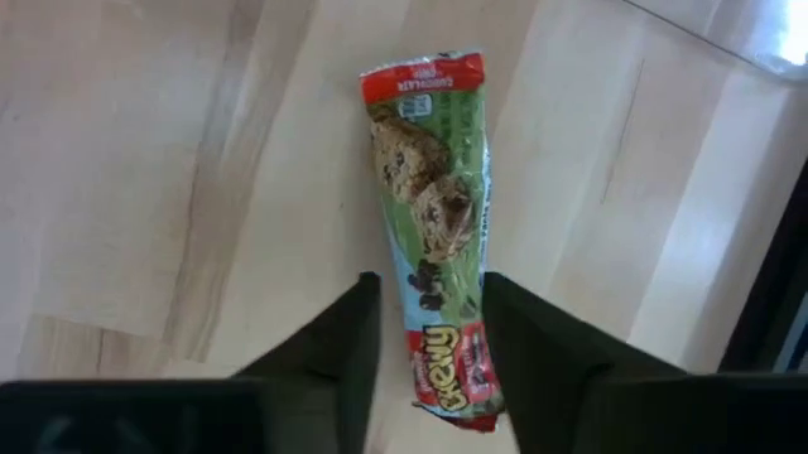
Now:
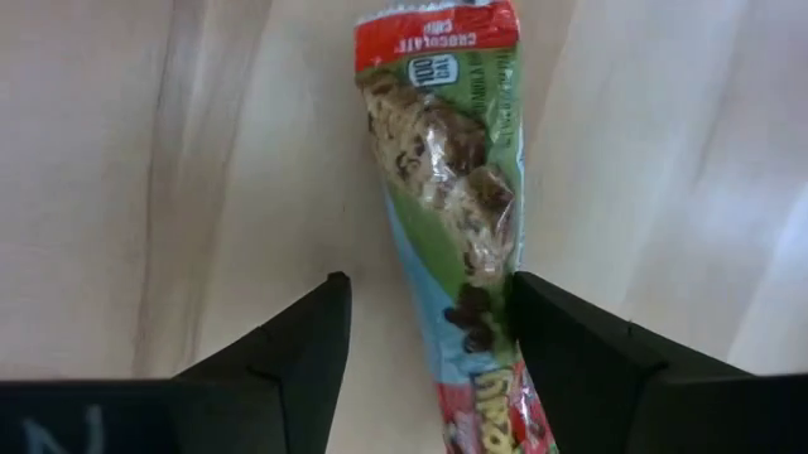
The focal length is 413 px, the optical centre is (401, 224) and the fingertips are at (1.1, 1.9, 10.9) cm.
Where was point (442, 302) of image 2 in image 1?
[408, 272]
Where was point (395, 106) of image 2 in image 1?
[387, 130]
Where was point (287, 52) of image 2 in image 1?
[309, 85]
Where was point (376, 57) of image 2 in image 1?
[381, 94]
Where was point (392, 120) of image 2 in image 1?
[384, 140]
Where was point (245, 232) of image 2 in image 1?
[264, 220]
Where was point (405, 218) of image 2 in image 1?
[389, 211]
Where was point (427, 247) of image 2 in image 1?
[400, 233]
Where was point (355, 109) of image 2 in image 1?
[358, 130]
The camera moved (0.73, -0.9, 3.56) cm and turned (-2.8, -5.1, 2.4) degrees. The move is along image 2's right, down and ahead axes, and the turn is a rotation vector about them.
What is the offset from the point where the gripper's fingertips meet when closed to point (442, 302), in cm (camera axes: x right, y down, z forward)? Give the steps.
Match in image 1: (408, 272)
Lens distortion: small
Corrected for the turn = (408, 272) rotated by (2.8, 5.1, -2.4) degrees = (446, 251)
Parallax in y = 251 - 302 = -51 px
Pixels from centre = 251 - 224 = 27 px
Depth = (focal length · move down - pixels from centre · move ahead) / parallax = (413 · (-0.9) - 27 · 3.56) / (-51) = (-371.7 - 96.12) / (-51) = -467.82 / (-51) = 9.2 cm
Right of the camera = (x - centre x) · depth / focal length = (442 - 401) · 9.2 / 413 = 0.9 cm
Down from the camera = (y - centre y) · depth / focal length = (302 - 224) · 9.2 / 413 = 1.7 cm
From the fingertips = (right, down, depth) - fingertips = (0.9, 1.7, 9.2) - (1.1, 1.9, 10.9) = (-0.2, -0.2, -1.7) cm
Between the fingers? yes
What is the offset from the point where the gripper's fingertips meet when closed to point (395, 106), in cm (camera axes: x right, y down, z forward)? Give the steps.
Match in image 1: (387, 130)
Lens distortion: small
Corrected for the turn = (387, 130) rotated by (2.8, 5.1, -2.4) degrees = (419, 108)
Parallax in x = 419 - 395 = 24 px
Pixels from centre = 419 - 401 = 18 px
Depth = (focal length · move right - pixels from centre · move ahead) / parallax = (413 · 0.73 - 18 · 3.56) / 24 = (301.49 - 64.08) / 24 = 237.41 / 24 = 9.9 cm
Right of the camera = (x - centre x) · depth / focal length = (395 - 401) · 9.9 / 413 = -0.1 cm
Down from the camera = (y - centre y) · depth / focal length = (106 - 224) · 9.9 / 413 = -2.8 cm
From the fingertips = (right, down, depth) - fingertips = (-0.1, -2.8, 9.9) - (1.1, 1.9, 10.9) = (-1.2, -4.7, -1.0) cm
Between the fingers? no
